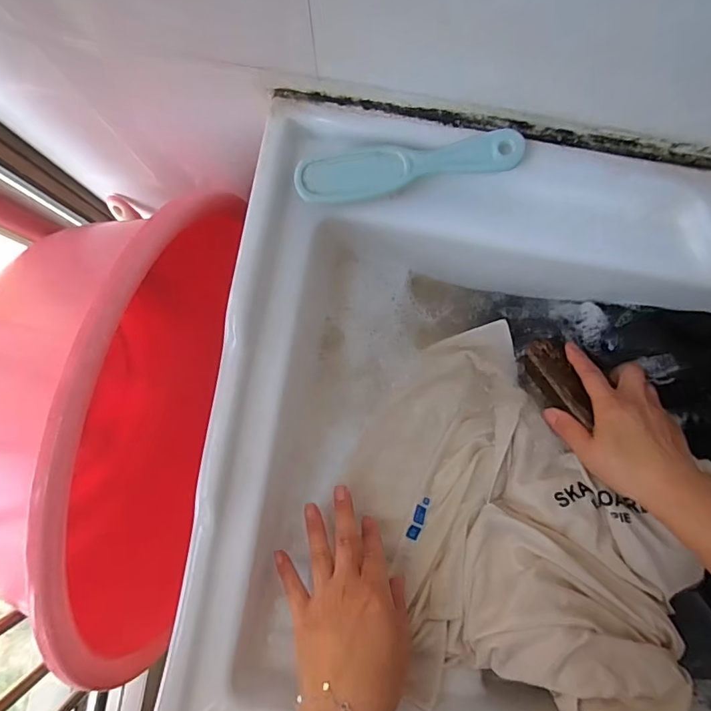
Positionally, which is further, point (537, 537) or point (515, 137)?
point (537, 537)

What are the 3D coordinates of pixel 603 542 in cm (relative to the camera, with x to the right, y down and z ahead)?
(21.4, 16.1, 41.0)

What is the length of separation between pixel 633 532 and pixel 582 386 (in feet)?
0.425

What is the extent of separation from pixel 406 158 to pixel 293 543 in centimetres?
33.7

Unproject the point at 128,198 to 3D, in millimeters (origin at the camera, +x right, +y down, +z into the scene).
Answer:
(-328, -227, 693)

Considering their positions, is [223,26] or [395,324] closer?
[395,324]

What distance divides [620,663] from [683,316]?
0.983 feet

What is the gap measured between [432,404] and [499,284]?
0.135m

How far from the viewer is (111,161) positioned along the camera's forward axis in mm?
647

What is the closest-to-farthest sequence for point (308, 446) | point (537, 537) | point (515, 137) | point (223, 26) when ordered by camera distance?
1. point (515, 137)
2. point (537, 537)
3. point (308, 446)
4. point (223, 26)

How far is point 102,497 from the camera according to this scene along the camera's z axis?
0.718m

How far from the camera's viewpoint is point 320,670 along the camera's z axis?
1.030 ft

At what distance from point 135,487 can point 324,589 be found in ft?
1.690

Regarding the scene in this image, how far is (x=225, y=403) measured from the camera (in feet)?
1.191

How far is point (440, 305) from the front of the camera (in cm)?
47.4

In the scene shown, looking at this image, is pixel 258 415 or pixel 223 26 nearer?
pixel 258 415

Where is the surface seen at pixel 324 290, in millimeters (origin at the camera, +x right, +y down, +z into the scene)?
(-29, -63, 458)

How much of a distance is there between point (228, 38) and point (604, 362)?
0.593 meters

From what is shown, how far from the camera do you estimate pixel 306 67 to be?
2.161 feet

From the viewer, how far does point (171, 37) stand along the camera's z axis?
22.49 inches

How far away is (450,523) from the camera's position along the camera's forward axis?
0.437 meters

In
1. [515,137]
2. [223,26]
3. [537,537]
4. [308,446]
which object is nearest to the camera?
[515,137]

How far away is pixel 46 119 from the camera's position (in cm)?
55.6
